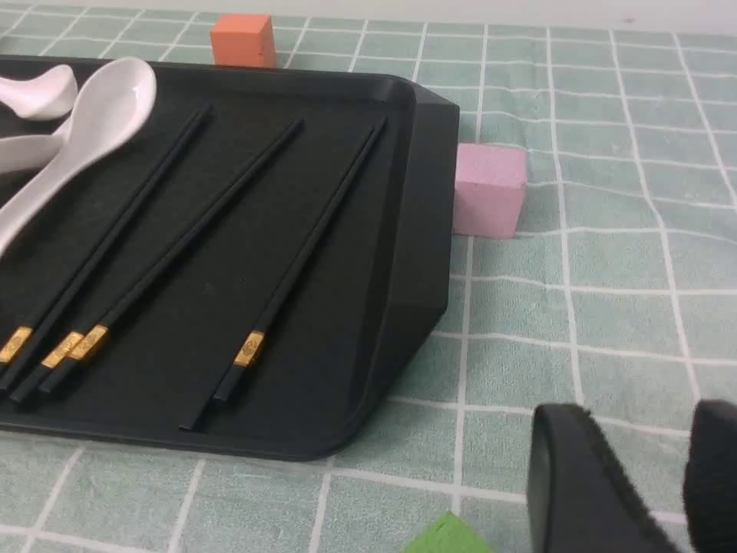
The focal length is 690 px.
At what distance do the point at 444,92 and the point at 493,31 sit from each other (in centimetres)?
11.3

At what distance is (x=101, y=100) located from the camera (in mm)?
411

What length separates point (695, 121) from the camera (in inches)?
18.11

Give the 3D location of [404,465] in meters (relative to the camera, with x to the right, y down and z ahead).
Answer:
(0.014, 0.071, 0.263)

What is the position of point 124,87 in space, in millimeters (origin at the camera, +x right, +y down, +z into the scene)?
(-147, -114, 417)

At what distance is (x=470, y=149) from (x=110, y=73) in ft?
0.714

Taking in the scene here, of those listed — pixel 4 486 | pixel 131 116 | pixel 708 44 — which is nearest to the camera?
pixel 4 486

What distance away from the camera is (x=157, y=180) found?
1.268 ft

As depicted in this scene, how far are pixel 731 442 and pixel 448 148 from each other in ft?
0.934

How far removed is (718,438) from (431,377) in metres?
0.191

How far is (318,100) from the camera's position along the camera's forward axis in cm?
45.9

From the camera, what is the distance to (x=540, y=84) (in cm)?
49.5

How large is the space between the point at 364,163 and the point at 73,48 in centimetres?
27.5

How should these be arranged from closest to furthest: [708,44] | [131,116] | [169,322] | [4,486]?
[4,486] → [169,322] → [131,116] → [708,44]

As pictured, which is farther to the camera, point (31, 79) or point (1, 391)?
point (31, 79)

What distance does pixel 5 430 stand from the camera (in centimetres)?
26.2

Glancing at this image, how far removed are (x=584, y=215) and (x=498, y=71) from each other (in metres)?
0.175

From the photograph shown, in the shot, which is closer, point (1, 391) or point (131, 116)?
point (1, 391)

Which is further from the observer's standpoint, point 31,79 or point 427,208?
point 31,79

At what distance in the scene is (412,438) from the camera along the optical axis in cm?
27.2

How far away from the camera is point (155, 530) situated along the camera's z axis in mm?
242

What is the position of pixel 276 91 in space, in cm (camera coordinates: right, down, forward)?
(-6.1, -12.3, 46.3)

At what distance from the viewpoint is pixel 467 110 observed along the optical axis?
18.37 inches
